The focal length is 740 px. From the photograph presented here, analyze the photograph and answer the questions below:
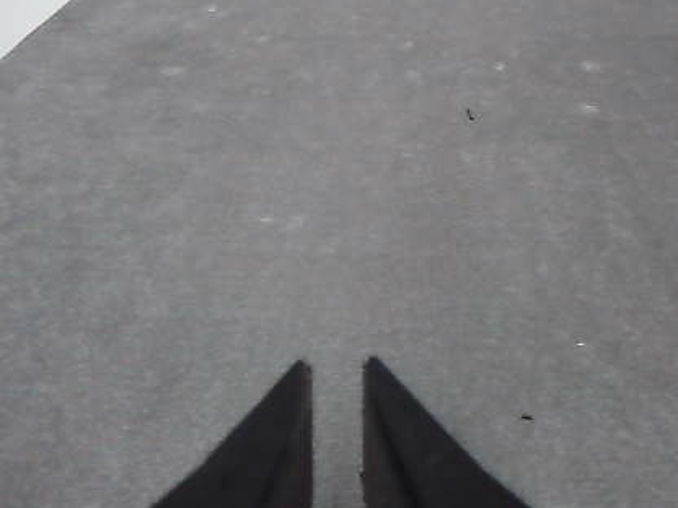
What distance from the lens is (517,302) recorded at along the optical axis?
0.320m

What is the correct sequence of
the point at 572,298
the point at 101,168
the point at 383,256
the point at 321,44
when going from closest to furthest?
the point at 572,298 → the point at 383,256 → the point at 101,168 → the point at 321,44

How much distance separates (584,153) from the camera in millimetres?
422

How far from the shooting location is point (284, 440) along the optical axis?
9.5 centimetres

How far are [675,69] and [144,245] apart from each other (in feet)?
1.279

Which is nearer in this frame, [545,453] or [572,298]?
[545,453]

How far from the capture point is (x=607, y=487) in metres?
0.247

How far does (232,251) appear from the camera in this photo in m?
0.351

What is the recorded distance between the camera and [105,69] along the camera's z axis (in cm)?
53.3

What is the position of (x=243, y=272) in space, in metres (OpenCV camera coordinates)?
(-0.043, 0.008, 0.338)

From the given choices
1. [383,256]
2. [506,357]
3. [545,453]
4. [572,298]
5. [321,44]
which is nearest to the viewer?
[545,453]

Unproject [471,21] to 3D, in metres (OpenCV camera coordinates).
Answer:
(0.110, -0.193, 0.603)

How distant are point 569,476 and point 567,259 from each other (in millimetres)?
121

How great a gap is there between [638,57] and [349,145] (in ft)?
0.815

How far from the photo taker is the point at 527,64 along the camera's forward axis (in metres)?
0.527

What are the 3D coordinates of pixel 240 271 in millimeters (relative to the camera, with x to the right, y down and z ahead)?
(-45, 8, 339)

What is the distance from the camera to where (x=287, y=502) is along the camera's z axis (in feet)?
0.317

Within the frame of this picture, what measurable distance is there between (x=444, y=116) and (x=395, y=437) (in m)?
0.389

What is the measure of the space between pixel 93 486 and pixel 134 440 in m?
0.020

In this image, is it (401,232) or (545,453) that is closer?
(545,453)

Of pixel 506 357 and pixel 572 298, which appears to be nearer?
pixel 506 357

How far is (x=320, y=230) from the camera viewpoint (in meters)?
0.365

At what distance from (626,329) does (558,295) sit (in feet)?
0.102
